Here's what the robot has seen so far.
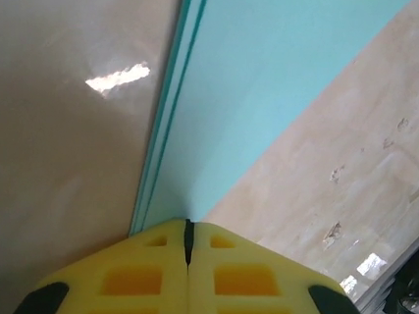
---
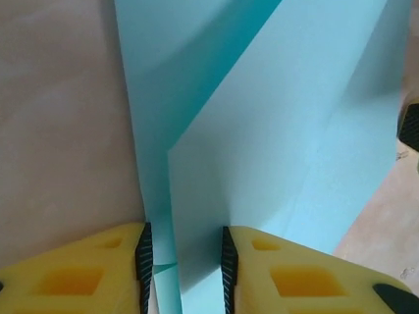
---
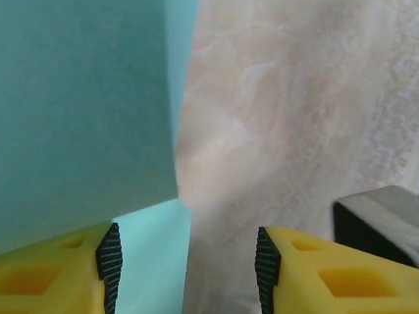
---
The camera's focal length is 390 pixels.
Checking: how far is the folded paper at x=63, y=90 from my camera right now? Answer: It's 74 mm away.
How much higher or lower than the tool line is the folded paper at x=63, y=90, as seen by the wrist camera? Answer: Move 41 mm up.
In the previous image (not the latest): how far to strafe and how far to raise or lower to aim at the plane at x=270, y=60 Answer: Adjust 20 mm to the right and 39 mm up.
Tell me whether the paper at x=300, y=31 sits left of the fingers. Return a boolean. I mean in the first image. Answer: False
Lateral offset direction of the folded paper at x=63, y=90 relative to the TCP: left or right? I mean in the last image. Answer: It's left for the folded paper at x=63, y=90.
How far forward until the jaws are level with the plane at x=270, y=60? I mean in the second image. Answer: 21 mm from the fingertips.
